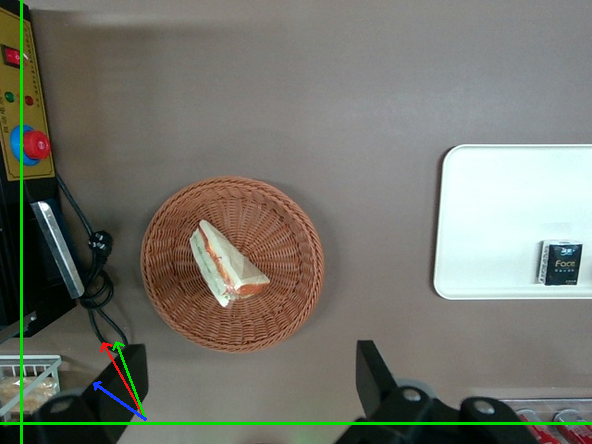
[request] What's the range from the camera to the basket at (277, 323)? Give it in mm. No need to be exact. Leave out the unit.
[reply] 611
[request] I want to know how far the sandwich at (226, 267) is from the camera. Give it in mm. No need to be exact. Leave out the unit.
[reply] 526
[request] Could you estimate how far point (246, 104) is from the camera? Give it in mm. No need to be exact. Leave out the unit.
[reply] 574
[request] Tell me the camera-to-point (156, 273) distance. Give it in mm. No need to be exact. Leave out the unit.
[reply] 593
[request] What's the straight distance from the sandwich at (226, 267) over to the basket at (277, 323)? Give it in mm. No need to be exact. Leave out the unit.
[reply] 153
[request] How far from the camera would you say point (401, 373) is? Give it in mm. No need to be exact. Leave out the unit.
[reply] 665
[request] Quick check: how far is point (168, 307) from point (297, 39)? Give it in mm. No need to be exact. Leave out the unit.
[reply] 478
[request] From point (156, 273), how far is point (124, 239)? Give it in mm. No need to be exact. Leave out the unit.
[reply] 91
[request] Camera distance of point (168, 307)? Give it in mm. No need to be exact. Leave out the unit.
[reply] 597
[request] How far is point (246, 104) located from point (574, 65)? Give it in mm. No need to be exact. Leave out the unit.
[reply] 513
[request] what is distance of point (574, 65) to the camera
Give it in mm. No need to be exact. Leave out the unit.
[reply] 554
